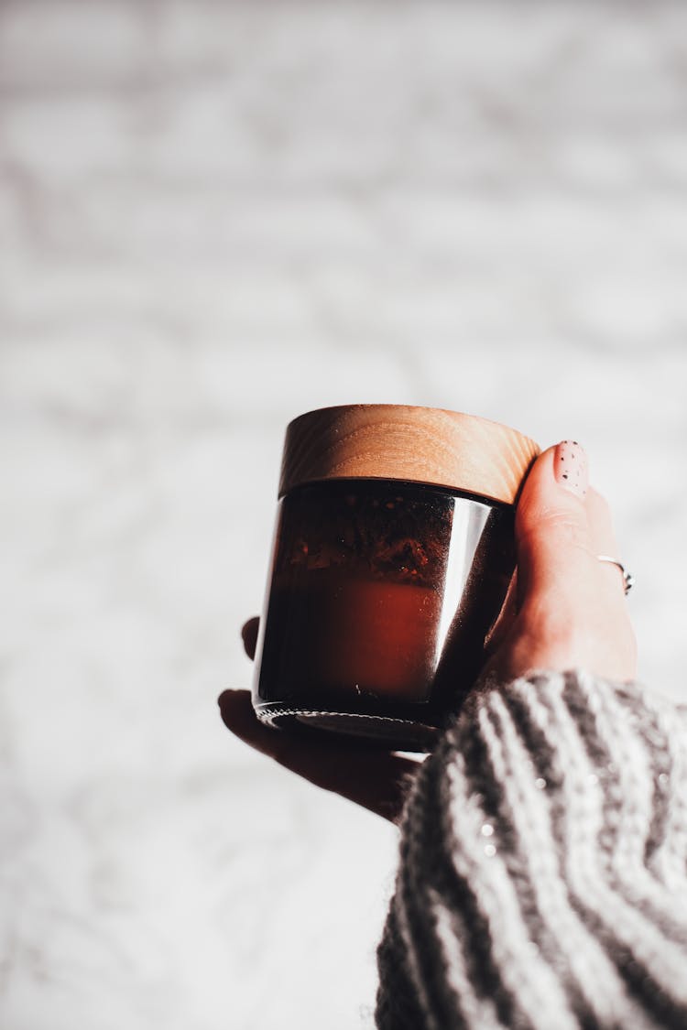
### Quick check: how far is the wooden lid near column 407, row 449 from the brown glass jar near column 386, row 569? Report lengths in metres. Roughly is fine.
0.03 m

### Quick check: how far is the spot at pixel column 506, row 538 from the spot at pixel column 337, row 444? Report lengths in metres. Roughly is fine.
0.05 m

### Quick check: how far is the spot at pixel column 368, row 462 from the spot at pixel column 634, row 718? Report lengths in metres. Roughly is fine.
0.10 m

### Please verify whether the lens is less than 0.3 m from the wooden lid near column 407, row 449. Yes or no?
no

### When you look at this picture and think about how far things are from the camera, which would you say is nearer, the spot at pixel column 634, row 718 or the spot at pixel column 368, row 462?
the spot at pixel column 634, row 718

